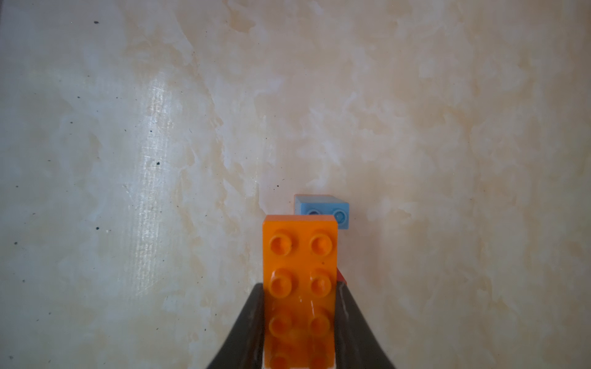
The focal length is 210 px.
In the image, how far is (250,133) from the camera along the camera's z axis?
175 mm

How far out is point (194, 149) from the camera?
0.17m

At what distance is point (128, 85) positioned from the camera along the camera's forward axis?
16.3 centimetres

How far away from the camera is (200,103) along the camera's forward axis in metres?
0.17

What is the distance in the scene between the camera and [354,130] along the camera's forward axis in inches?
7.30

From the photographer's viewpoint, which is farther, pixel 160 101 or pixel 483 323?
pixel 483 323

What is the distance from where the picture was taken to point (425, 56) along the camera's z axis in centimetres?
19.2

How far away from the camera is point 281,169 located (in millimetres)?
178

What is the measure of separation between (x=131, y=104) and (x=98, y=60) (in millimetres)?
39

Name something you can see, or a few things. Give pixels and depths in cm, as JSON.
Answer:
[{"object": "long orange lego brick", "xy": [300, 249], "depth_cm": 8.6}]

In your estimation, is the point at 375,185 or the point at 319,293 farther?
the point at 375,185

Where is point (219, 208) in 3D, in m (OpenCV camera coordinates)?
(-0.065, 0.023, 0.173)

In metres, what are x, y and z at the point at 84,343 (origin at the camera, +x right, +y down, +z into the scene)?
(-0.167, 0.121, 0.163)

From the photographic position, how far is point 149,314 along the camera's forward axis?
6.61 inches

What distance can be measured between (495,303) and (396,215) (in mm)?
137

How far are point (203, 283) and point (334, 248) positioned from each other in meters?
0.14

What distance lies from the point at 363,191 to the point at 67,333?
0.857 feet

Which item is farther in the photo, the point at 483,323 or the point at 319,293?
the point at 483,323
